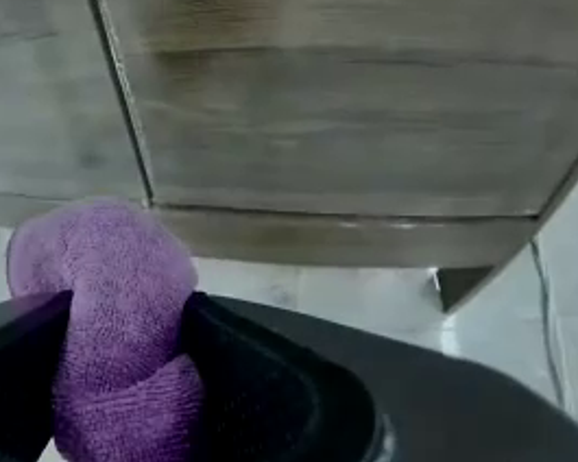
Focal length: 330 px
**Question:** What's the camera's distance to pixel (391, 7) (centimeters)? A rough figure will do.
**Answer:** Approximately 16 centimeters.

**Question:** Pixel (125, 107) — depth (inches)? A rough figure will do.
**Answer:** 8 inches.

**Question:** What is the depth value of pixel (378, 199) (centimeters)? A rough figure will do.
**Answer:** It's 30 centimeters away.

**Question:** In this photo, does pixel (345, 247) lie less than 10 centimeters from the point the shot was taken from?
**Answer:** no

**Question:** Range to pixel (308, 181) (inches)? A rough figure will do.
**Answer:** Its depth is about 11 inches.

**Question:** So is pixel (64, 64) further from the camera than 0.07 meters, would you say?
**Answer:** yes

